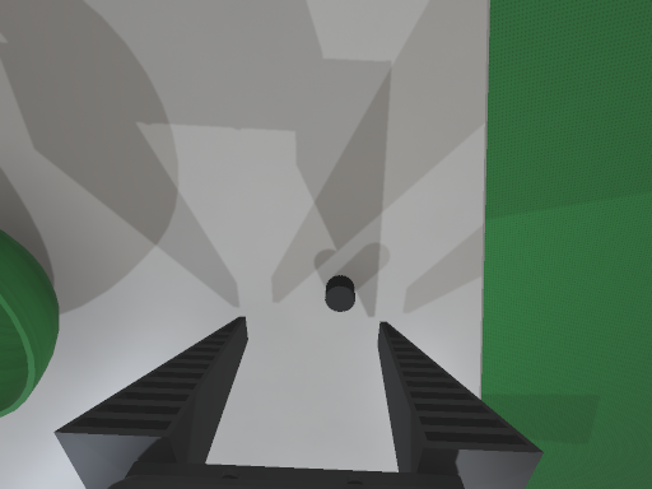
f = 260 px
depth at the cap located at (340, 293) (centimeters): 13.1
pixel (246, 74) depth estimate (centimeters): 10.8
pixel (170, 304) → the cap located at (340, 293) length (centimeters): 10.2
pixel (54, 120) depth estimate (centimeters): 11.8
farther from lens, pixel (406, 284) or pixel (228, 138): pixel (406, 284)
